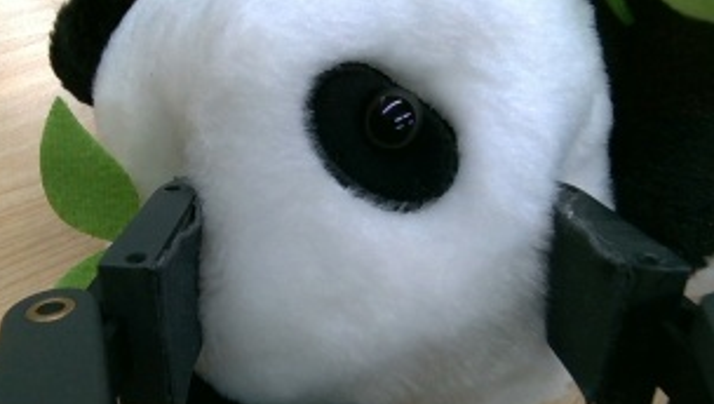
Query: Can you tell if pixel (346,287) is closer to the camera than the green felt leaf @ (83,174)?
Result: Yes.
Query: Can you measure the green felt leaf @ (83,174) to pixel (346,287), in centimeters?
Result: Roughly 6.7 cm.
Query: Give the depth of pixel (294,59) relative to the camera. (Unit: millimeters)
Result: Roughly 95 mm.
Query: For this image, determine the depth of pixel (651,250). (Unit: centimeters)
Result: Roughly 7.3 cm.
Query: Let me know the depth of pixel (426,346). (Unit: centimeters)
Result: Roughly 9.4 cm.
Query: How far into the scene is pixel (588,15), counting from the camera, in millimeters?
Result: Roughly 107 mm.
